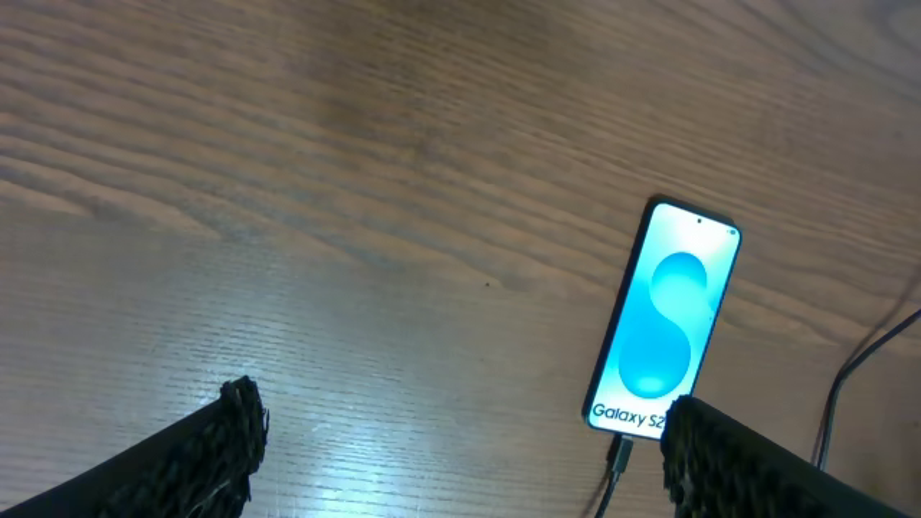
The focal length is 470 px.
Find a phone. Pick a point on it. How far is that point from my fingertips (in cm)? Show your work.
Where the fingertips would meet: pixel (458, 425), depth ≈ 9.5 cm
Phone: pixel (688, 238), depth ≈ 31.0 cm
Forward = object depth - fingertip depth = 31.0 - 9.5 = 21.5 cm
Right of the fingertips ≈ 15.1 cm
Down from the fingertips ≈ -4.8 cm
Straight-line distance = √(forward² + right² + down²) = √(21.5² + 15.1² + (-4.8)²) = 26.7 cm
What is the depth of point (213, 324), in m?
0.251
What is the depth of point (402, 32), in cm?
25.7
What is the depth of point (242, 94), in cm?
24.1
